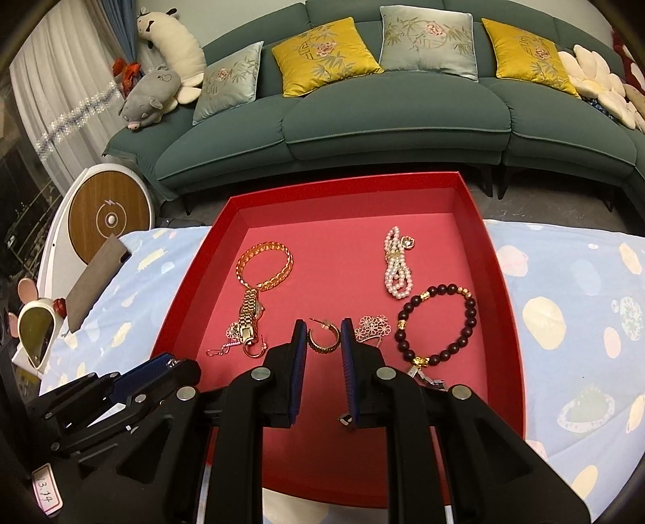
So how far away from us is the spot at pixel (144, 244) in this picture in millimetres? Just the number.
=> 365
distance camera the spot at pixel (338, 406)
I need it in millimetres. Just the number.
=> 145
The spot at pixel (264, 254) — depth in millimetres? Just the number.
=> 255
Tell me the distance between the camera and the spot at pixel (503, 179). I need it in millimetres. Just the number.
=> 671
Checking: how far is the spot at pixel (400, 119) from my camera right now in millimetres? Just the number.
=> 573
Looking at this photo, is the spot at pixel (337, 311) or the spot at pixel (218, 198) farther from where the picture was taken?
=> spot at pixel (218, 198)
